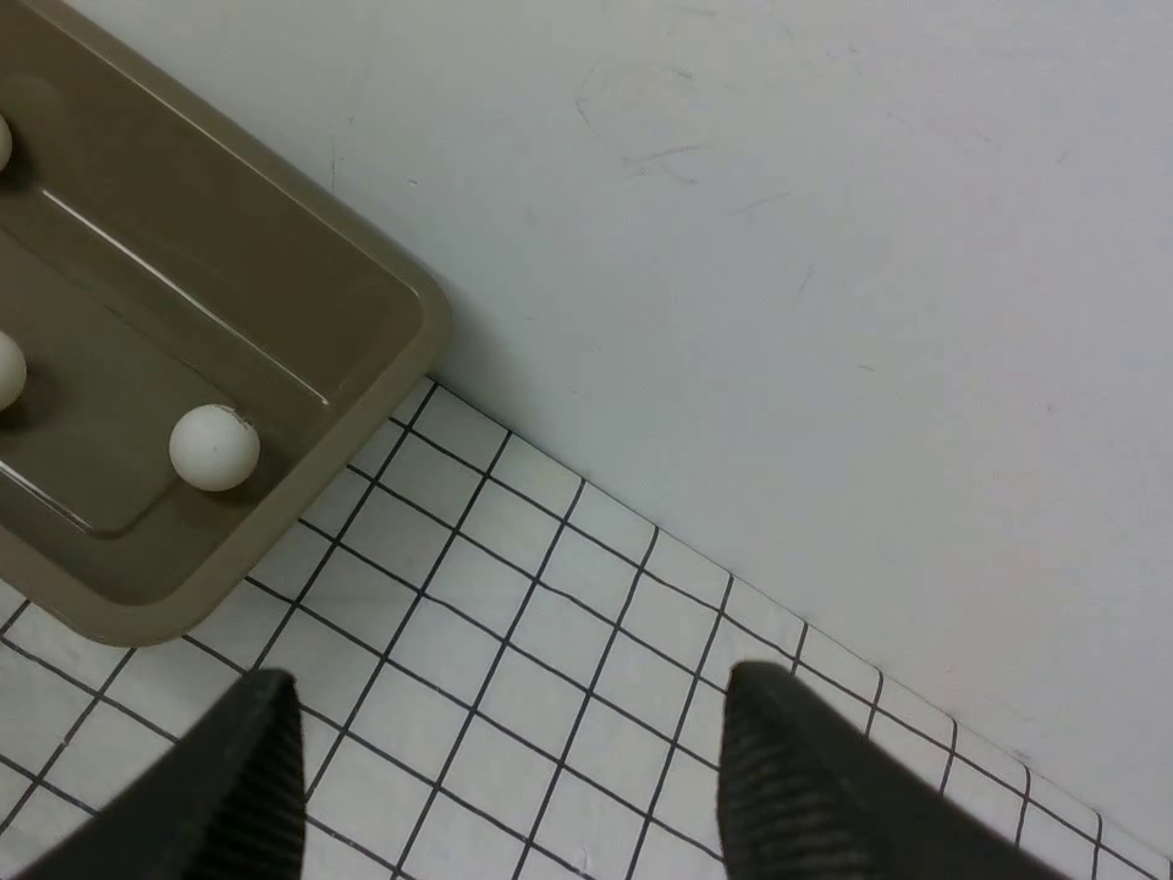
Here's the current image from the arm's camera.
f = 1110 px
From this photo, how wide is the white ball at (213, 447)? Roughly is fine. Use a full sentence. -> From the image, the width of the white ball at (213, 447) is estimated at 4 cm.
